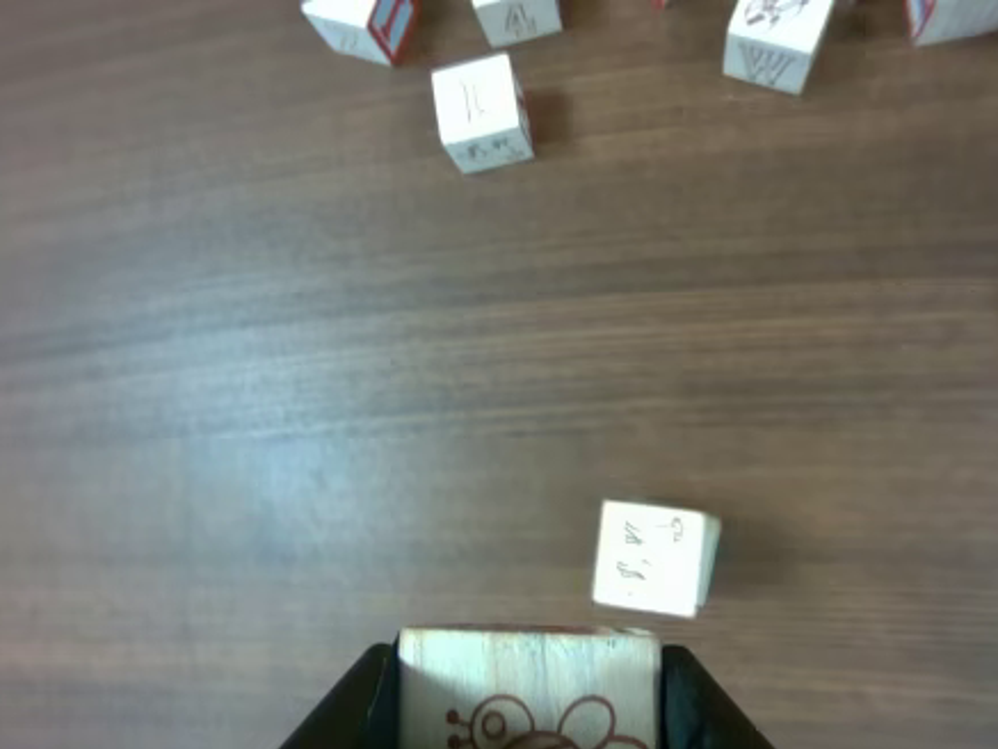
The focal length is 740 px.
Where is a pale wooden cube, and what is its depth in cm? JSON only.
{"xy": [483, 124], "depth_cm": 27.9}
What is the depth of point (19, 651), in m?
0.325
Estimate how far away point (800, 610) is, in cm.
26.4
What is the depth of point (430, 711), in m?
0.083
